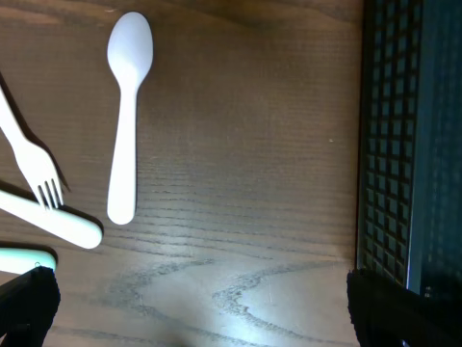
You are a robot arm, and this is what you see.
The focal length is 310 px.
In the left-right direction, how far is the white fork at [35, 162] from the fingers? Left 5.0 inches
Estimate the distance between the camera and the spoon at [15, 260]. 10.0 inches
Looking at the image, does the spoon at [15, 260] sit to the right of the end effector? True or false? False
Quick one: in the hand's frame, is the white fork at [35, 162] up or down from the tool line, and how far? Down 1.0 inches
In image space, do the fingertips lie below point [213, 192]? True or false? True
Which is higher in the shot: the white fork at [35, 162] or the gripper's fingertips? The white fork at [35, 162]
